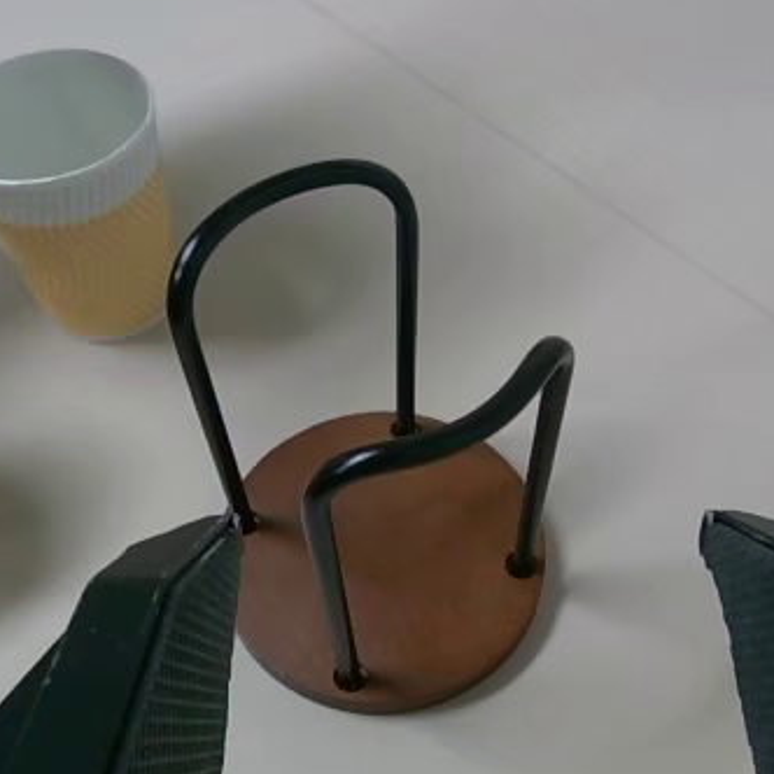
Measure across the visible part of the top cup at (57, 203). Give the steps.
Real size ≈ 6.4 cm
Endpoints: (0, 241), (158, 137)
Size in pixels = √((158 − 0)² + (241 − 137)²) = 189 px
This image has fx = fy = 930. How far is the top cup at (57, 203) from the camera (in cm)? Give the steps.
Distance from the camera = focal length × real size ÷ size in pixels = 930 × 6.4 ÷ 189 = 31.5 cm
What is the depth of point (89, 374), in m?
0.352
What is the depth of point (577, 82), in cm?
44.2
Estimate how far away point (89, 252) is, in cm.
31.7
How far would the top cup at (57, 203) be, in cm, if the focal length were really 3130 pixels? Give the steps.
Distance from the camera = focal length × real size ÷ size in pixels = 3130 × 6.4 ÷ 189 = 106.0 cm
